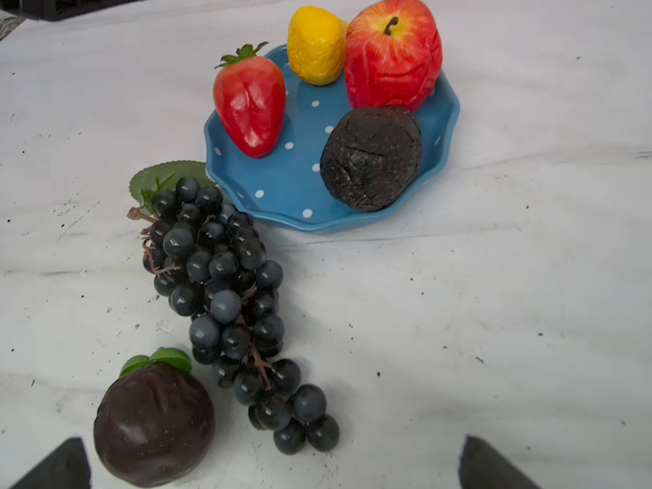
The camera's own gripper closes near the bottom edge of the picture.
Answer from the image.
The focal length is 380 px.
sideways move to the apple at x=393, y=37:
right: 3 inches
finger-to-dark round fruit at x=321, y=433 gap:
5 inches
the strawberry at x=249, y=84 distance from fingertips:
10 inches
the apple at x=393, y=37 camera range:
10 inches
Up/down to aim the jaws at the apple at x=393, y=37 (camera frame):
up
